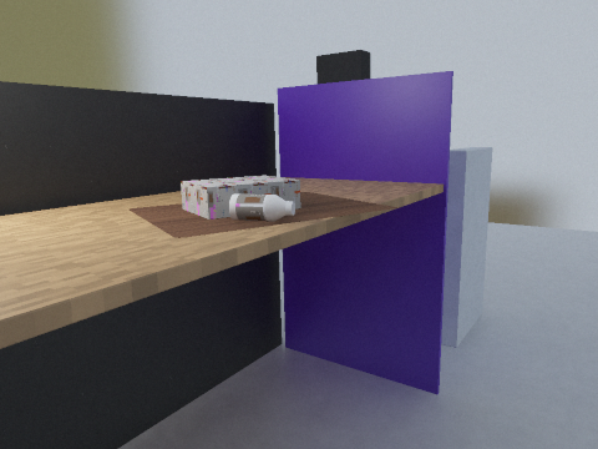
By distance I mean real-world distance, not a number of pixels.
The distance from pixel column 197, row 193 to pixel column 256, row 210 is 18.0 centimeters.
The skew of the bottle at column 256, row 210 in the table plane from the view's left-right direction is 16°.
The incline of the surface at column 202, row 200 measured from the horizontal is 90°.
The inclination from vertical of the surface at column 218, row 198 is 0°.
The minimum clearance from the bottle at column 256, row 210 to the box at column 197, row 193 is 1.9 centimeters.
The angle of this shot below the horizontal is 11°.
